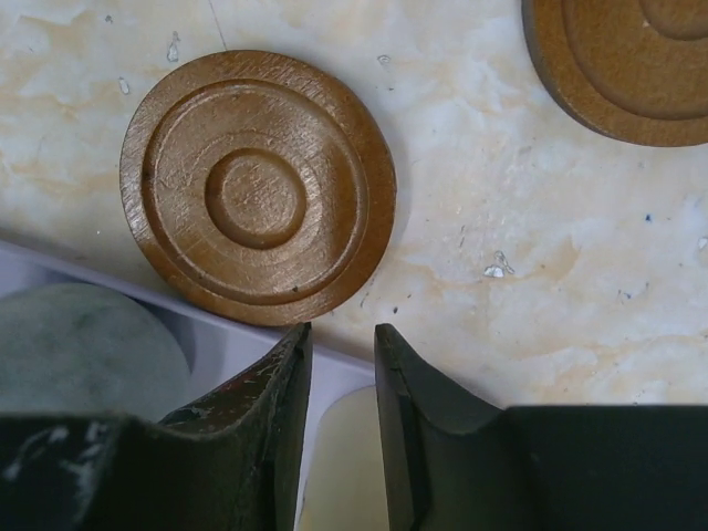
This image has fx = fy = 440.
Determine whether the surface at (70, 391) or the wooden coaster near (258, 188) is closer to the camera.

the surface at (70, 391)

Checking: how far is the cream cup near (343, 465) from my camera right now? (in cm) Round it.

18 centimeters

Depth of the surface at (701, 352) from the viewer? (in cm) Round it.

19 centimeters

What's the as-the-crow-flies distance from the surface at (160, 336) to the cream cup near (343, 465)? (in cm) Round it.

9 centimeters

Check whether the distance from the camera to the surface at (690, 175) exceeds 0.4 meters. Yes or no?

no

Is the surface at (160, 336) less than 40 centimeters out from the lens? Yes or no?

yes

